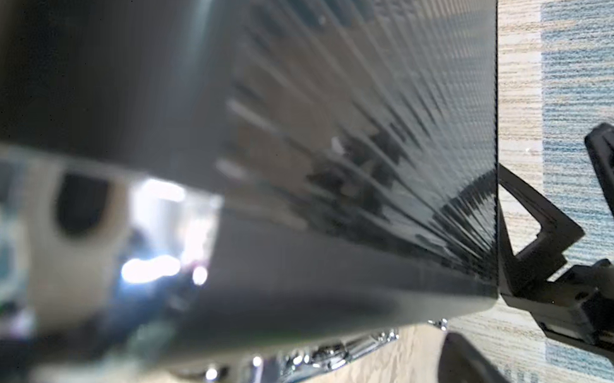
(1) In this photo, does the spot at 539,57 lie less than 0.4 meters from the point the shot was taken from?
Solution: no
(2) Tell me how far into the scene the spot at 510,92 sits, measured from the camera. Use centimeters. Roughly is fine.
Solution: Approximately 54 centimeters.
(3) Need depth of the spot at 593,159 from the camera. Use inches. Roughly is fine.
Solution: 8 inches, roughly.
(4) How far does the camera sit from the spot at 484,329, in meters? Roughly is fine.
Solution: Its depth is about 0.58 meters.
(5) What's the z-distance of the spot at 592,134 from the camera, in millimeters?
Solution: I'd estimate 208 millimeters.
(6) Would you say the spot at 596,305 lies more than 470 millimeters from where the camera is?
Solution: no
